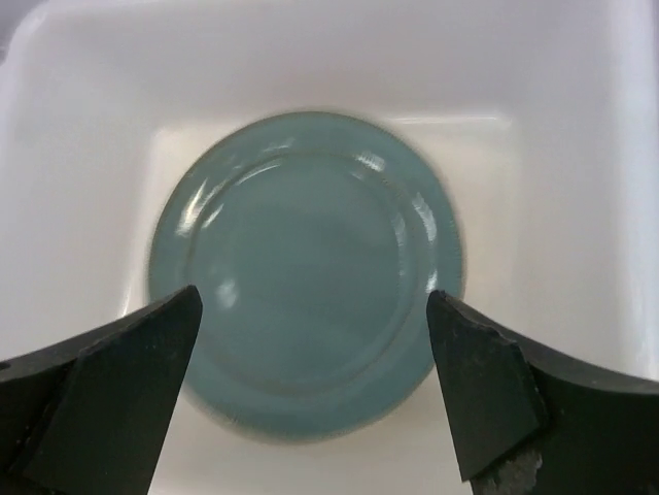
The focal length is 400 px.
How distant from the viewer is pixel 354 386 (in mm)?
240

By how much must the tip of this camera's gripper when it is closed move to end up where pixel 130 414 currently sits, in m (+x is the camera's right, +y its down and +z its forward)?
(-0.042, 0.022, -0.054)

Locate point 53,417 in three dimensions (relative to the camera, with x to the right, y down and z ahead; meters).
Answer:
(-0.048, 0.028, 0.068)

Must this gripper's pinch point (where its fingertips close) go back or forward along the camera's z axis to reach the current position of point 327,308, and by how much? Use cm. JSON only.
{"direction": "forward", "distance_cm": 10.9}

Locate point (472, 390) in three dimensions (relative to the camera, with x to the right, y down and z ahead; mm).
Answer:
(37, 35, 103)

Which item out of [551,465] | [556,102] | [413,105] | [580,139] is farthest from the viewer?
[413,105]

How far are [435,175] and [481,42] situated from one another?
87 millimetres

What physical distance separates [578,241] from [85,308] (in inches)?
13.94

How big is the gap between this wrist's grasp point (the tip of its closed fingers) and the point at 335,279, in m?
0.113

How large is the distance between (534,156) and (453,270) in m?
0.095

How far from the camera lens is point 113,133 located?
0.348m

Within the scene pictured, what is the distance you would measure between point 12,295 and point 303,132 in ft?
0.759

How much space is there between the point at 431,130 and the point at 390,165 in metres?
0.080

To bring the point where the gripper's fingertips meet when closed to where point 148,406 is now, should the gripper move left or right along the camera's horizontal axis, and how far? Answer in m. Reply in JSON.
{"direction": "left", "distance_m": 0.042}

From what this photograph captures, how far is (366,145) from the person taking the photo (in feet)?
0.875

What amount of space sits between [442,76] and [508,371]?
0.818ft

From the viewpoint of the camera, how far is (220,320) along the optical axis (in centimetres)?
27.5

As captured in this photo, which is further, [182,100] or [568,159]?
[182,100]

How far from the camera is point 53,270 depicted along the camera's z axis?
30.3 centimetres

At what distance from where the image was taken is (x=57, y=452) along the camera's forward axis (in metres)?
0.070

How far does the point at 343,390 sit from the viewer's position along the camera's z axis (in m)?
0.242

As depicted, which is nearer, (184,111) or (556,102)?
(556,102)

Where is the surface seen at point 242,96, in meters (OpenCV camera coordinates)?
(-0.072, -0.130, 0.333)

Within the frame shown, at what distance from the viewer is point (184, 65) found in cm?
30.6

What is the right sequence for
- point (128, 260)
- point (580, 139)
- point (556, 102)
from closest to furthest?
1. point (580, 139)
2. point (556, 102)
3. point (128, 260)

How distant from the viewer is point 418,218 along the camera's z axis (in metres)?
0.250

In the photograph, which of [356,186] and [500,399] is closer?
[500,399]
